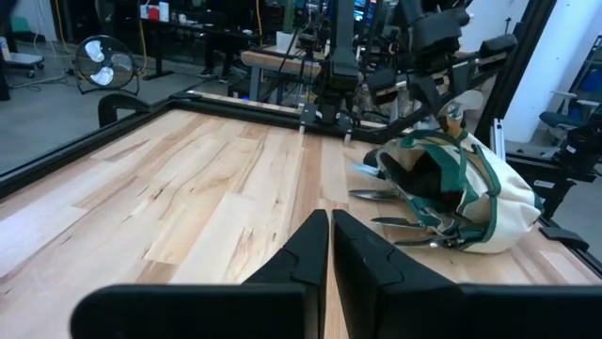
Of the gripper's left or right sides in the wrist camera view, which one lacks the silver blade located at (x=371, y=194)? left
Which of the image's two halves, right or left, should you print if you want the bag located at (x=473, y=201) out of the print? left
